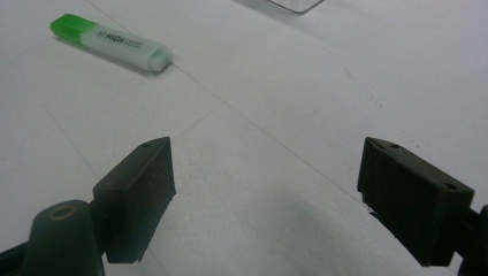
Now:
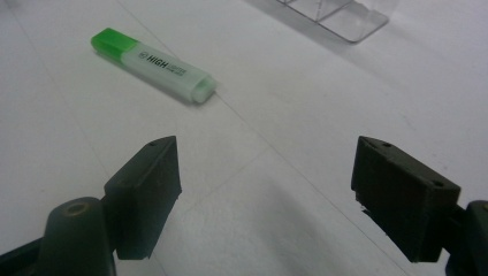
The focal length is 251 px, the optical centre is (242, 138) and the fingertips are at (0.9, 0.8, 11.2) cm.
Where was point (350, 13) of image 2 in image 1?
out of view
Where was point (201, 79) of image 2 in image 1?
[157, 49]
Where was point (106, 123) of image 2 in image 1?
[67, 97]
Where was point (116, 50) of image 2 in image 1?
[75, 31]
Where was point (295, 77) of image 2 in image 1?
[246, 45]
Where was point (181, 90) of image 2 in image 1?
[138, 61]
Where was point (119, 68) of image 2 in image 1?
[79, 49]
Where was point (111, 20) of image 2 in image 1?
[70, 9]
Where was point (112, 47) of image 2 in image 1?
[70, 29]
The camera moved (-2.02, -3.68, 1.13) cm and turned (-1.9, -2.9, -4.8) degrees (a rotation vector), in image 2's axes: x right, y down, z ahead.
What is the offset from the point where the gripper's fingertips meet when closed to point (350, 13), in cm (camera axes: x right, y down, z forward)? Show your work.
Same point in image 1: out of view, so can't triangulate
Estimated depth ≈ 21.3 cm
Right of the camera ≈ 9.2 cm
Down from the camera ≈ -10.8 cm
From the fingertips = (right, down, depth) - fingertips = (9.2, -10.8, 21.3) - (0.9, 0.8, 11.2) = (8.3, -11.6, 10.1) cm
Is that point where the fingertips would close? no
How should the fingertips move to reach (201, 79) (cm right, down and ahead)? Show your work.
Same point in image 1: (157, 49)
Lens distortion: small
Corrected for the turn = (157, 49) rotated by (1.9, 2.9, 4.8) degrees = (178, 35)
Disparity in y = 35 - 79 = -44 px
Pixels from centre = 35 - 138 = -103 px
Depth = (focal length × move down - pixels from centre × move ahead) / disparity = (251 × (-3.68) - (-103) × 1.13) / (-44) = (-923.68 - (-116.39)) / (-44) = -807.29 / (-44) = 18.3 cm
Right of the camera = (x - centre x) × depth / focal length = (201 - 242) × 18.3 / 251 = -3.0 cm
Down from the camera = (y - centre y) × depth / focal length = (79 - 138) × 18.3 / 251 = -4.3 cm
From the fingertips = (right, down, depth) - fingertips = (-3.0, -4.3, 18.3) - (0.9, 0.8, 11.2) = (-3.9, -5.1, 7.1) cm
Is that point where the fingertips would close? no
